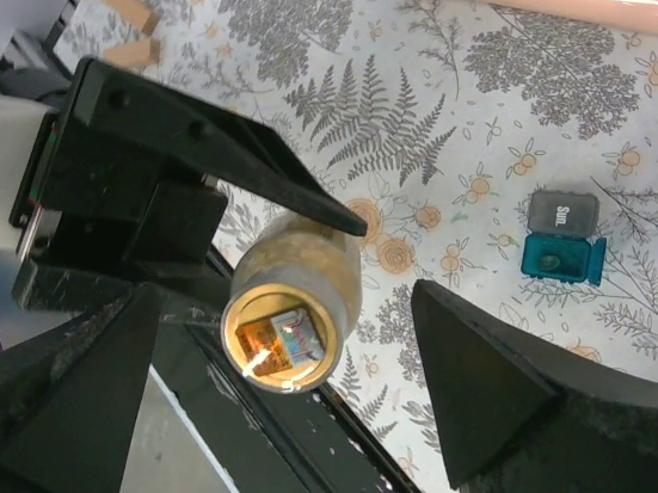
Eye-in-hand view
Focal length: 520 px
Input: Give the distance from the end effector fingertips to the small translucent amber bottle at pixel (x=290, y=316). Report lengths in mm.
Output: Distance is 15 millimetres.
